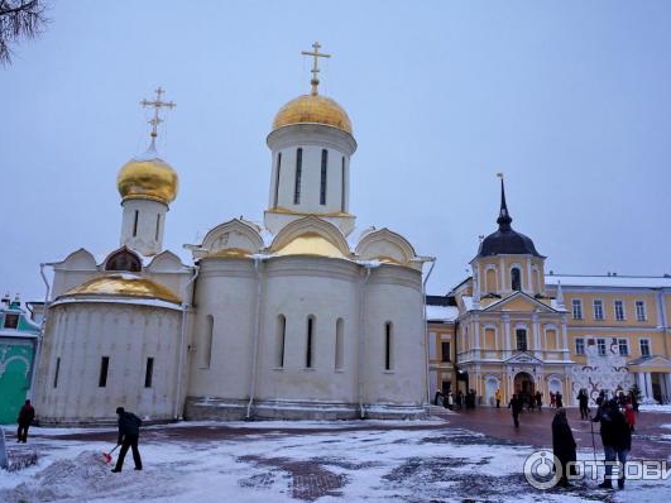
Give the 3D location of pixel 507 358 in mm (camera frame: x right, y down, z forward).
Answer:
(11220, 6969, 37133)

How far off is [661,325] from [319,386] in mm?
34330

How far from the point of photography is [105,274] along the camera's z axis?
2022 centimetres

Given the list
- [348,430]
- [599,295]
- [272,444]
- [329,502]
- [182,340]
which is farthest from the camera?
[599,295]

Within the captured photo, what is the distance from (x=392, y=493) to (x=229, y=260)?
14.1 metres

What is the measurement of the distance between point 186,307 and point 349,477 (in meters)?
12.3

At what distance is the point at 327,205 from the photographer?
2412cm

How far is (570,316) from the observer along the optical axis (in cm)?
4300

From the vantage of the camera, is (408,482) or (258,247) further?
(258,247)

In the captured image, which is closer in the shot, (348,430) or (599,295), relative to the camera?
(348,430)

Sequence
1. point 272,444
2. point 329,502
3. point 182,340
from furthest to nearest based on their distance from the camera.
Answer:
point 182,340 > point 272,444 > point 329,502

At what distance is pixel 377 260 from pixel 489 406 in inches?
748

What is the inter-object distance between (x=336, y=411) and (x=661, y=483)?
471 inches

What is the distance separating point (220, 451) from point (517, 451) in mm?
6286

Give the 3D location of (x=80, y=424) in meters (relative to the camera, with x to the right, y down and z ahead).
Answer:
(-7.59, 5.13, 16.87)

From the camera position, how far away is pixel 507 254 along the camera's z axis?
40886mm

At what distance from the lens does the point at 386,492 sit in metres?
8.14

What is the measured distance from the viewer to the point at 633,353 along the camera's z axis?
42265 mm

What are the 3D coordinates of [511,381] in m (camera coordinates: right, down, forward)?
(11.27, 8.31, 36.51)

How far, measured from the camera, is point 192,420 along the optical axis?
64.3ft

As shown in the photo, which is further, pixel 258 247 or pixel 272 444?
pixel 258 247

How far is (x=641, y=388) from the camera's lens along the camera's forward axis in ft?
133

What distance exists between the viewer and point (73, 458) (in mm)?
9915
